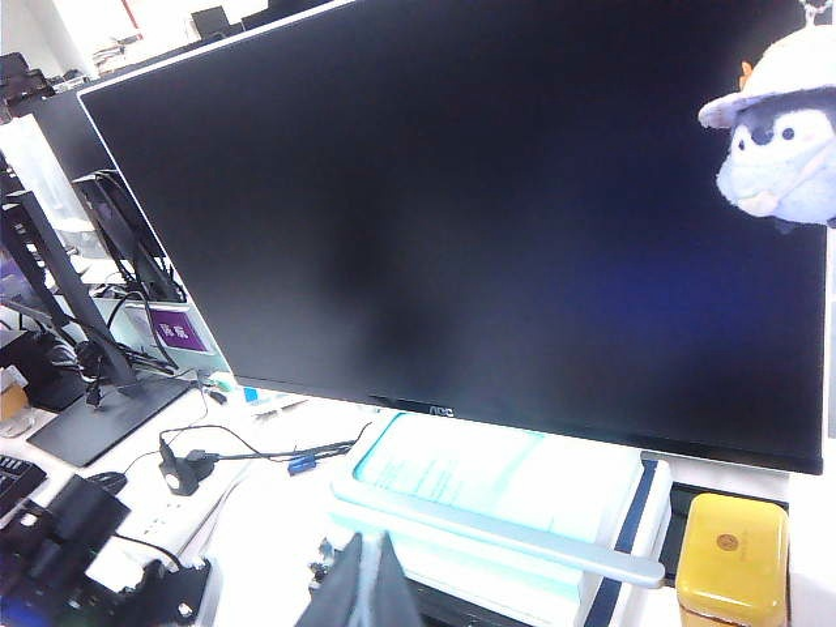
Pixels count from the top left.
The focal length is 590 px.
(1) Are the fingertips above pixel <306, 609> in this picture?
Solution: yes
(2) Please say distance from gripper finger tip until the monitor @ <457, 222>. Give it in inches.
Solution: approx 11.7in
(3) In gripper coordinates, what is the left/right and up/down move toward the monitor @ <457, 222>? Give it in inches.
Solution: right by 0.9in; down by 2.6in
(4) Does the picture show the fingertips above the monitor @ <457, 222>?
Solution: no
